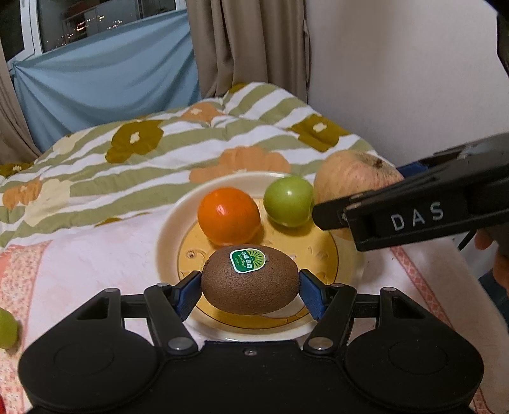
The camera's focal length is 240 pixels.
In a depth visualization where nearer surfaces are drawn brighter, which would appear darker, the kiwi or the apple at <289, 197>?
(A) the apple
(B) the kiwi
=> A
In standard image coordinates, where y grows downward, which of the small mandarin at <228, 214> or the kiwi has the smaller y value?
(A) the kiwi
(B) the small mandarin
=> B
